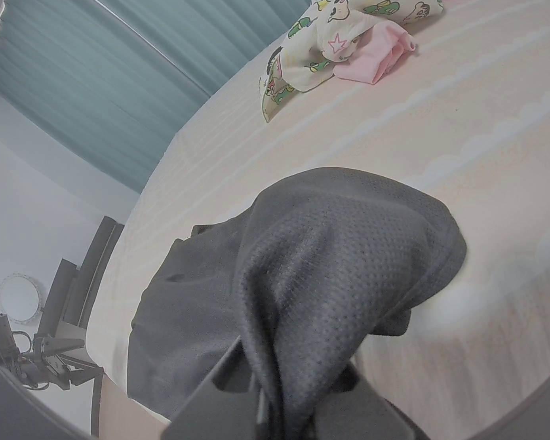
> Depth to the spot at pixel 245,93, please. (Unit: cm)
54.4cm
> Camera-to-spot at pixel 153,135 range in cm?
169.3cm
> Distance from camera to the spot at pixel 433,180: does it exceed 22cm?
No
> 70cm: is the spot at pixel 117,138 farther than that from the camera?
Yes
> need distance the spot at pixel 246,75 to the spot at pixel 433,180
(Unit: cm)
89.4cm
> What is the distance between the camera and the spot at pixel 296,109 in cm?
26.8cm
